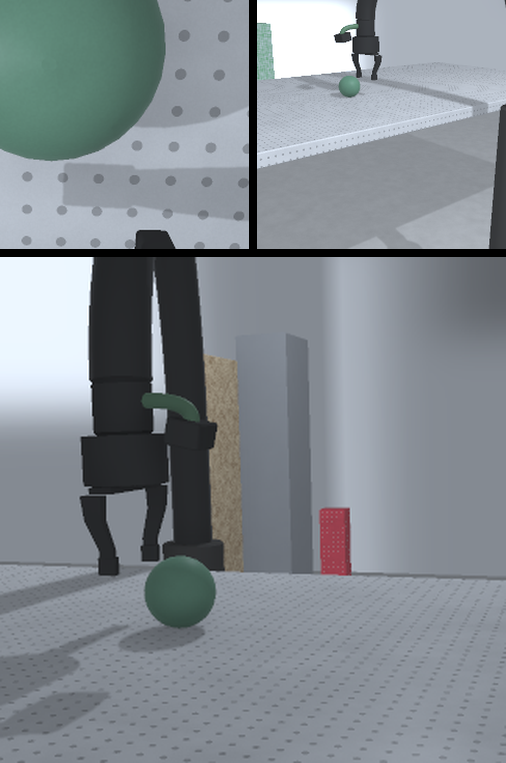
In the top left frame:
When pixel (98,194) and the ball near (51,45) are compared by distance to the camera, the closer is the ball near (51,45).
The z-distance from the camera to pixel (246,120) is 17.4 centimeters.
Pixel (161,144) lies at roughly 17.2 centimeters from the camera.
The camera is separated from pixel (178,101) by 16.8 centimeters.
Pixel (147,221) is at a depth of 18.0 centimeters.
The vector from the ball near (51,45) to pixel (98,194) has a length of 9.2 centimeters.
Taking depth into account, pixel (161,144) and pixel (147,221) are 3.2 centimeters apart.
